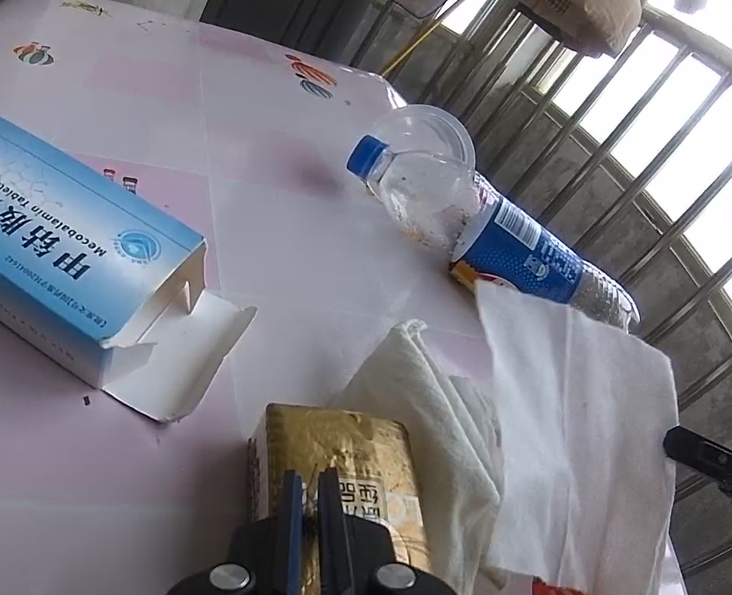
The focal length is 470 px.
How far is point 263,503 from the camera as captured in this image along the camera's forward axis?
0.411 ft

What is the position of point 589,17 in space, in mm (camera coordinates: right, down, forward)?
(439, -548, 709)

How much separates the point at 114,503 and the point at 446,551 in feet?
0.35

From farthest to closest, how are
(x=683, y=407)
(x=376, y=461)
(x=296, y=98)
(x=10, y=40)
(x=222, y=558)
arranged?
(x=683, y=407) > (x=296, y=98) > (x=10, y=40) > (x=376, y=461) > (x=222, y=558)

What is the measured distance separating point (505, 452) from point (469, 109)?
1.59m

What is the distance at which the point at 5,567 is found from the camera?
0.08 m

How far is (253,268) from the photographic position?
224 mm

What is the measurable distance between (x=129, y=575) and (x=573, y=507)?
0.18 m

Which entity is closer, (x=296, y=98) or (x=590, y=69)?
(x=296, y=98)

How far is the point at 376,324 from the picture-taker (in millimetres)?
244

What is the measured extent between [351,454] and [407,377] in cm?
4.3

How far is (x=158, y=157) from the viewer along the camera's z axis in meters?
0.25

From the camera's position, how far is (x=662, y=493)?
190mm

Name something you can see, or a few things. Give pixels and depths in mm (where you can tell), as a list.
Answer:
- white tissue (577, 426): 197 mm
- clear cup (425, 128)
- open blue medicine box (36, 242): 125 mm
- gold packet (341, 448): 141 mm

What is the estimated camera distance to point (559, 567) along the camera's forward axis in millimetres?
163

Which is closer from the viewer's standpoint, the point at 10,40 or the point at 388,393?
the point at 388,393

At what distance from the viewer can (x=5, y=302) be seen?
0.12m

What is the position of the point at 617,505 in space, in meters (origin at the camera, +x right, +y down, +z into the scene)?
(0.125, 0.092, 0.186)
